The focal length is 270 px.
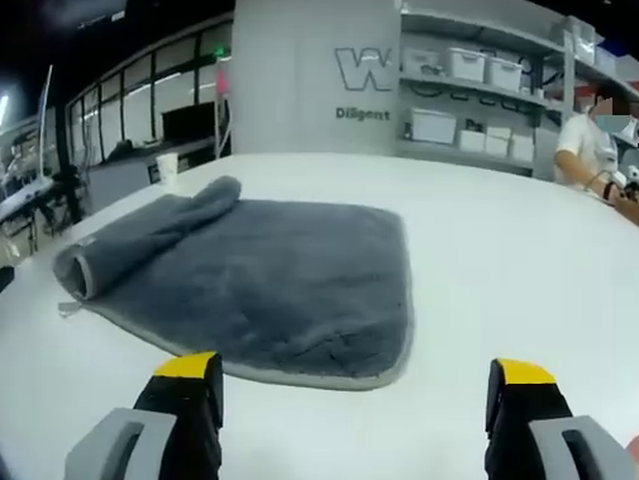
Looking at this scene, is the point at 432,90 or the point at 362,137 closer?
the point at 432,90

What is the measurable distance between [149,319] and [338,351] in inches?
6.95

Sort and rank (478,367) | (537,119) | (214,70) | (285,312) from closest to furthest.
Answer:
(478,367), (285,312), (537,119), (214,70)

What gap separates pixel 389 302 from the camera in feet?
0.764

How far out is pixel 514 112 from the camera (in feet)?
6.391

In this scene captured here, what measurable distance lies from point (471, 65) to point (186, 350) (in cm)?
221.8

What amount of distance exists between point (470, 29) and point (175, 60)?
12.481 feet

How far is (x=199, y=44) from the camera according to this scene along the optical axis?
2710 mm

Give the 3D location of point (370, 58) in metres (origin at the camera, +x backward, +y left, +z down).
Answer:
(-2.152, -0.449, -1.772)

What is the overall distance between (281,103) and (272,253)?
2597 millimetres

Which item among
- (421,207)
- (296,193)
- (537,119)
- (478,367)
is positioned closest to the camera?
(478,367)

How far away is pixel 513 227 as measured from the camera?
1.270 feet

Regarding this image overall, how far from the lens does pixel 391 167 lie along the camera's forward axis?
797mm

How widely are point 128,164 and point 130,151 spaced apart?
23.4cm

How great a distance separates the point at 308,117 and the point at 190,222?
2.495 meters

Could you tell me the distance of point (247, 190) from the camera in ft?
1.924

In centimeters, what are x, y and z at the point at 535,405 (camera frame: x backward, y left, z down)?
(-5.6, -7.3, 5.9)

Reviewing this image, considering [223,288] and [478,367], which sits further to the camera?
[223,288]

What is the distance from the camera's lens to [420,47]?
1.937 metres

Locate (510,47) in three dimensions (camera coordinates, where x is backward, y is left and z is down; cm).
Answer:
(-155.3, -175.5, -186.3)

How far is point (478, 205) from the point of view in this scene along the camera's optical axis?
48.9 cm

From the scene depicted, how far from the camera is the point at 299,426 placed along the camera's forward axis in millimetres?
136

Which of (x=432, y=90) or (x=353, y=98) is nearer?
(x=432, y=90)
